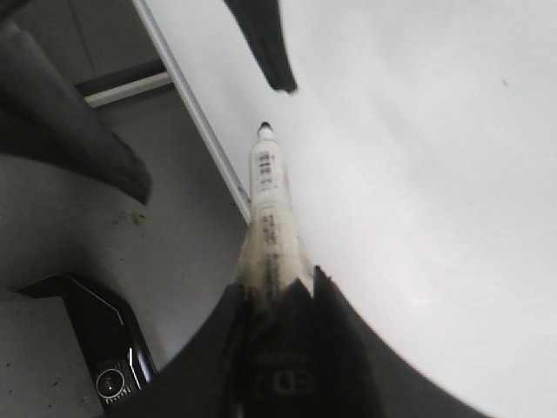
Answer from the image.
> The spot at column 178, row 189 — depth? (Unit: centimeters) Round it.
113
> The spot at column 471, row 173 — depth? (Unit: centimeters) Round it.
27
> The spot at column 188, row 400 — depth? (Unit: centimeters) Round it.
7
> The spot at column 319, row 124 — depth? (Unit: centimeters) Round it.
35
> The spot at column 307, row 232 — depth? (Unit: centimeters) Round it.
37
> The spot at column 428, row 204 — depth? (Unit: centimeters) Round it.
29
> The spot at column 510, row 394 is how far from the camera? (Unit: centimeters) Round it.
27
